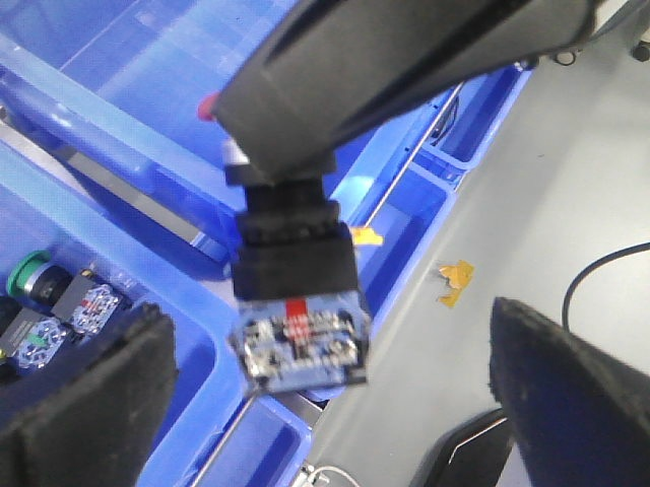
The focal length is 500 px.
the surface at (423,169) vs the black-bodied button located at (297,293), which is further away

the surface at (423,169)

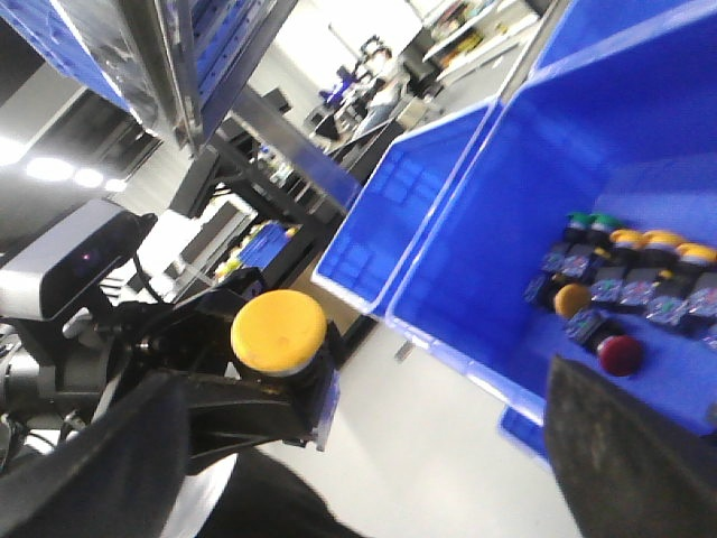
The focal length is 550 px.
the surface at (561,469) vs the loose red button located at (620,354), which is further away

the loose red button located at (620,354)

